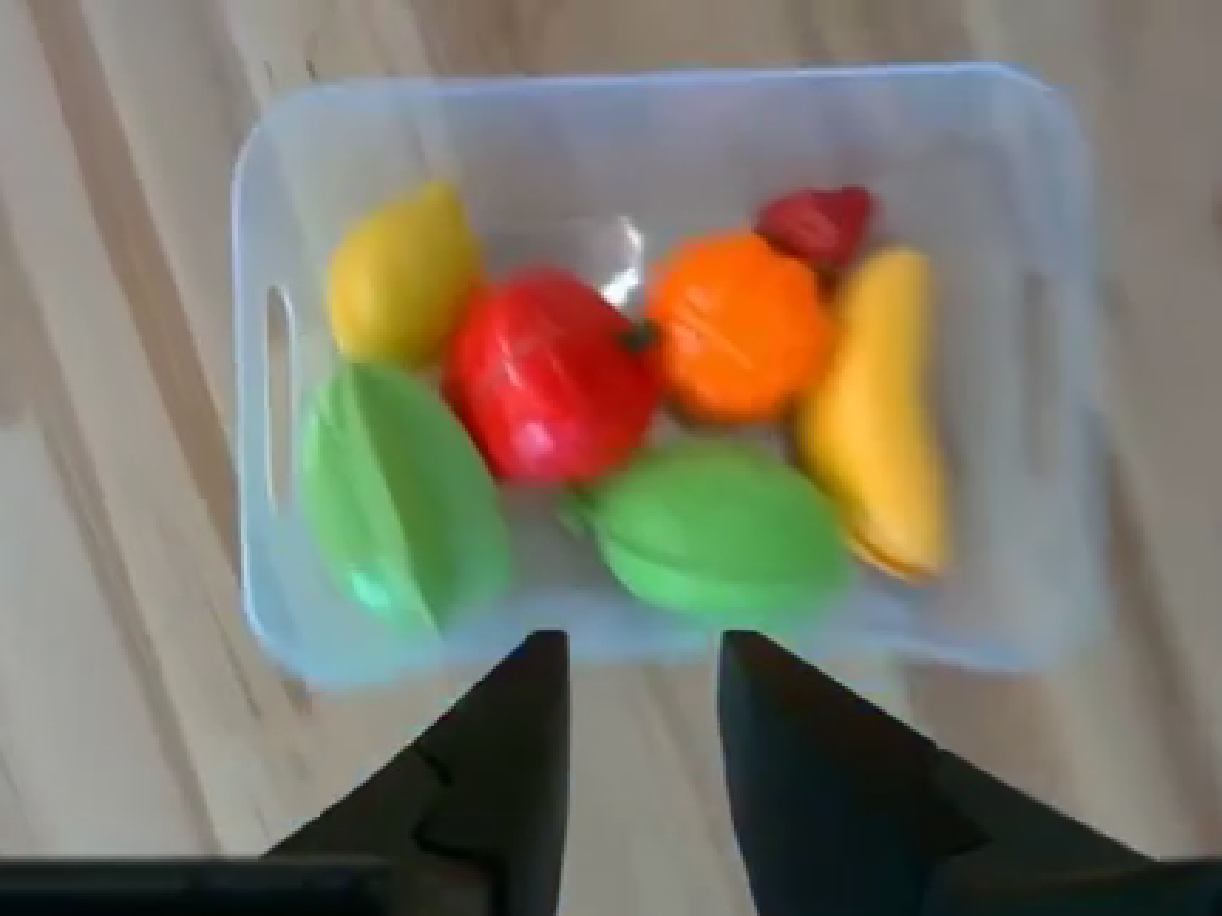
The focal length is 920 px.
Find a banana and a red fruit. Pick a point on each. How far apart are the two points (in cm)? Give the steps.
Banana: pixel (888, 412), depth ~ 24.7 cm
Red fruit: pixel (548, 381), depth ~ 23.5 cm
Gap across the image ~ 9.1 cm
Depth gap = 24.7 - 23.5 = 1.2 cm
Distance = sqrt(gap across the image**2 + depth gap**2) = sqrt(9.1**2 + 1.2**2) = 9.2 cm
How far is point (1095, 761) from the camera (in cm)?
28.5
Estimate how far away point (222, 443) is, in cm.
27.8
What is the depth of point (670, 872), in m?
0.286
